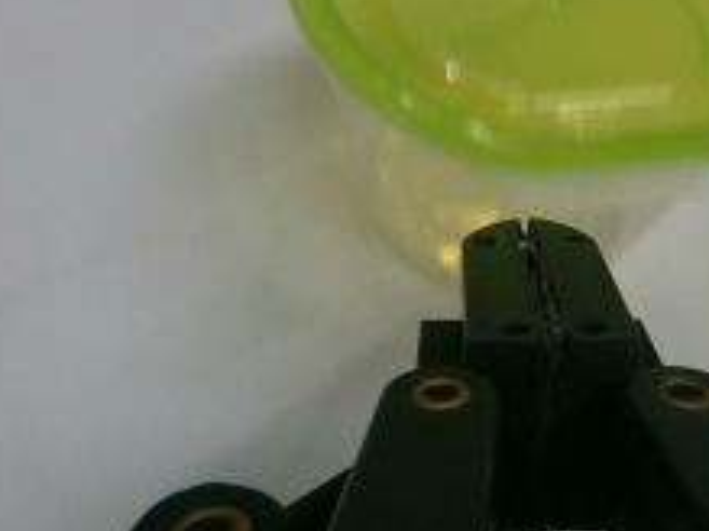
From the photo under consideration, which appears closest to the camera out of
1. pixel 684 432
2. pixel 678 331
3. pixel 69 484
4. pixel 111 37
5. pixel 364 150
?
pixel 684 432

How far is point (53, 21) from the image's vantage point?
21.7 cm

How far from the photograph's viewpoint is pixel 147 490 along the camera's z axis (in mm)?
141

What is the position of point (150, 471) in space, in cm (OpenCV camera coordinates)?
(-3.9, 4.0, 14.3)

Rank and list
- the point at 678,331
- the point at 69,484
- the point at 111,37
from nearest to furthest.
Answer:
the point at 69,484, the point at 678,331, the point at 111,37

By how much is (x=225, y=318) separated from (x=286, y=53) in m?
0.091

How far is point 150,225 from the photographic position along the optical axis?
0.578 ft

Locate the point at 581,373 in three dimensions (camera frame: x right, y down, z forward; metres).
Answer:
(0.024, 0.011, 0.070)

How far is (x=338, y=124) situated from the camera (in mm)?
197

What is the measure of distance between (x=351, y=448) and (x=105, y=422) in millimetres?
49

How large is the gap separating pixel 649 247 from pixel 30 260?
0.489 feet

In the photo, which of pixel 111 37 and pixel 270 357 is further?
pixel 111 37

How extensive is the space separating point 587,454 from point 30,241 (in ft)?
0.469

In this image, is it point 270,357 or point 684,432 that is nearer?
point 684,432

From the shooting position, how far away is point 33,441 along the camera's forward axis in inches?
5.75

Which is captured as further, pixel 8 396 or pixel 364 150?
pixel 364 150

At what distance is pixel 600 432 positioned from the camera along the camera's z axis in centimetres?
7.1

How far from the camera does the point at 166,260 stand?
0.170 metres

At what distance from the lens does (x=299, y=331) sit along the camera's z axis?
16.0cm

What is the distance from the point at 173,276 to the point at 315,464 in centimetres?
5.6

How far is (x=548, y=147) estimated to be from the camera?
105 millimetres

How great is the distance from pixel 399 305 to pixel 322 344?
2.0 cm

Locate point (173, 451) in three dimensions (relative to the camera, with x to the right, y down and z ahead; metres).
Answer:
(-0.035, 0.037, 0.145)
